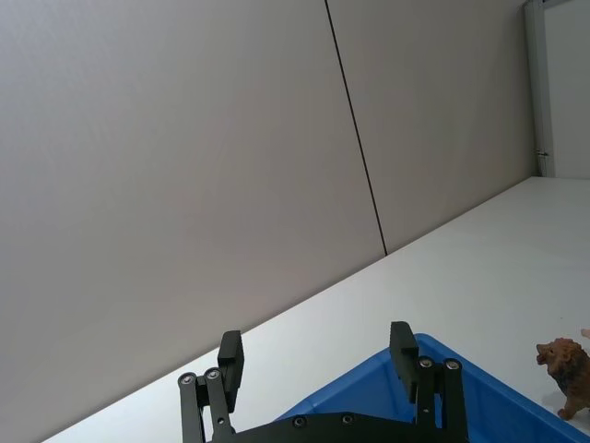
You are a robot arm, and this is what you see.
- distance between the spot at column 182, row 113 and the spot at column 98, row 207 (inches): 6.1
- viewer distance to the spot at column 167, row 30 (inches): 17.6
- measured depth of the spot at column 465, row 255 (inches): 23.1
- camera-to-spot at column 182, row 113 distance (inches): 18.5
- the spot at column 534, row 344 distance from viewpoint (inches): 14.9
